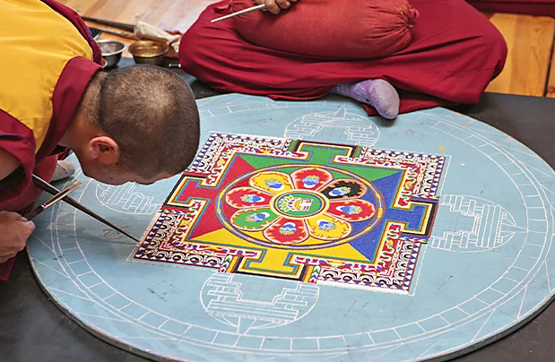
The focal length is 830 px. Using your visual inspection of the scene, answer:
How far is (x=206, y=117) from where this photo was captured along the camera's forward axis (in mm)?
3628

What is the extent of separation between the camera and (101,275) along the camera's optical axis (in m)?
2.67

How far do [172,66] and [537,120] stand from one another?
181cm

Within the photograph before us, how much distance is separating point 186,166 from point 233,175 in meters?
0.77

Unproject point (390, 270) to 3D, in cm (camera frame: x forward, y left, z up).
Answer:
(264, -36, -28)

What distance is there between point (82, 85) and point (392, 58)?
1.73 m

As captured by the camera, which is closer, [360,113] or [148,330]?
[148,330]

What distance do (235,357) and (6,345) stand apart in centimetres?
70

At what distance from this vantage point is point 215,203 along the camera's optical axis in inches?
119

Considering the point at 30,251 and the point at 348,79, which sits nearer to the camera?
the point at 30,251

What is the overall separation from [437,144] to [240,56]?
106 cm

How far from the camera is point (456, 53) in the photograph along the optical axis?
371 cm

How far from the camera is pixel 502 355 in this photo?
7.73ft

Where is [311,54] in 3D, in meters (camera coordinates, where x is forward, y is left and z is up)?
(3.78, -0.16, 0.58)

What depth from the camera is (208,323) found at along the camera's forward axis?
8.04ft

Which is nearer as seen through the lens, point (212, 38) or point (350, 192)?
point (350, 192)

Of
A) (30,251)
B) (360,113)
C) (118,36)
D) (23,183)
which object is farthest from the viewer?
(118,36)

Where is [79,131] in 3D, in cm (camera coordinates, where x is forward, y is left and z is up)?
(242, 58, 15)

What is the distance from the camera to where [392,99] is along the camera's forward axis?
11.6 feet

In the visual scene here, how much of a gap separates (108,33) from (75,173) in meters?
1.63

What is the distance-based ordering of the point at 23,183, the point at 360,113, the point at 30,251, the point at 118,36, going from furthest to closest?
the point at 118,36, the point at 360,113, the point at 30,251, the point at 23,183

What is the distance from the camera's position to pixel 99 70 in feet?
8.17

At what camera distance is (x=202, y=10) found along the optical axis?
503 cm
